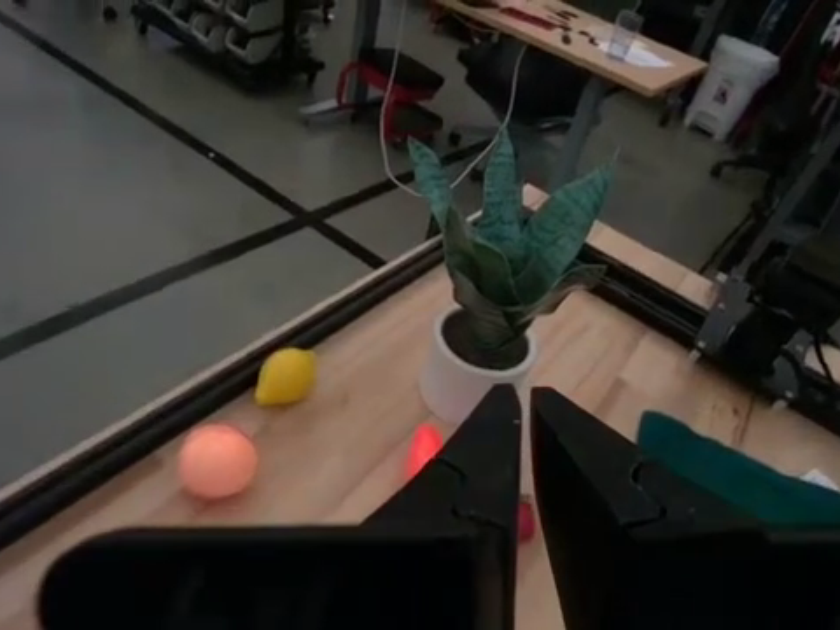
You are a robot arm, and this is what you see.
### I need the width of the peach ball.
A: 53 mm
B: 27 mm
A: 53 mm

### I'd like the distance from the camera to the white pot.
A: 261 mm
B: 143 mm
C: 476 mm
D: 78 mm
C: 476 mm

